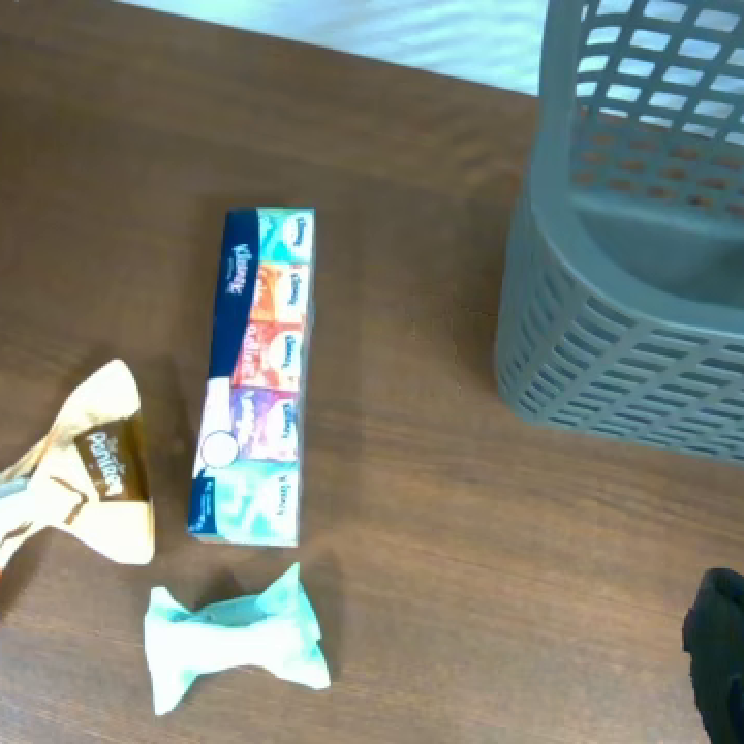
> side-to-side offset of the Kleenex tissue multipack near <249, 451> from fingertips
left 8.3 cm
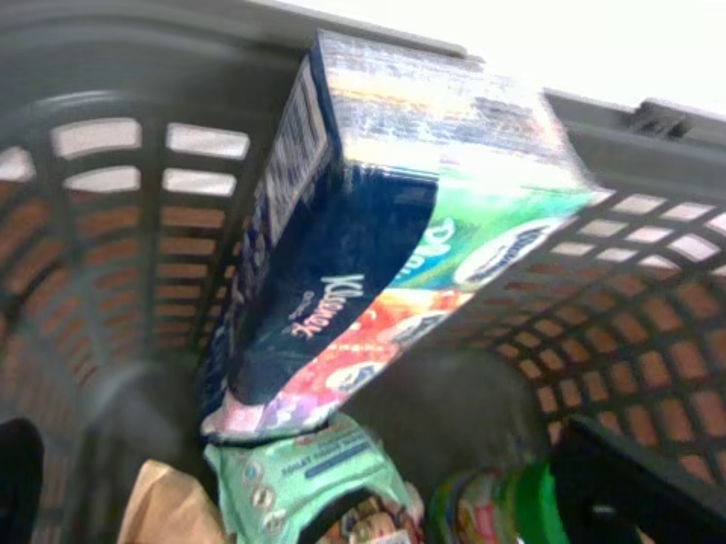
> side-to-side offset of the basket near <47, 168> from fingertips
left 8.6 cm
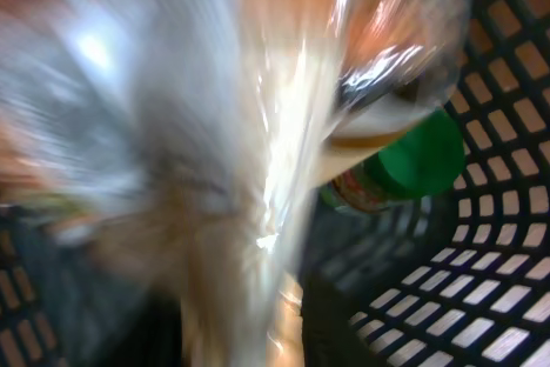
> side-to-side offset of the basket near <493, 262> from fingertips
right 17.3 cm
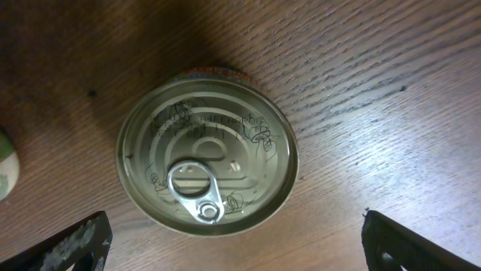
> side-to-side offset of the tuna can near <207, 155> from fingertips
left 1.3 cm
